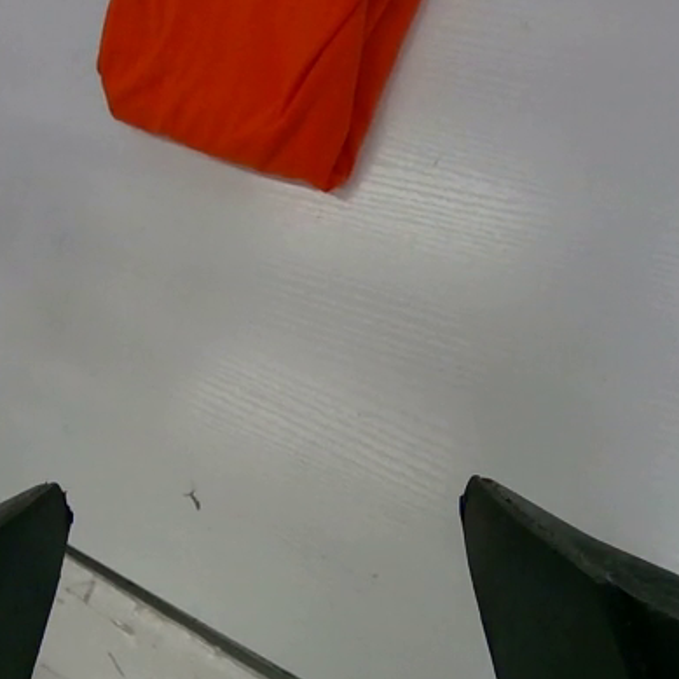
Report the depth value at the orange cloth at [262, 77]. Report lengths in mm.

324

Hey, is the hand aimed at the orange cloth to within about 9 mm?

no

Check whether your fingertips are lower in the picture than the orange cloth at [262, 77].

yes

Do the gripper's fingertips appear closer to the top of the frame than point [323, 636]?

yes

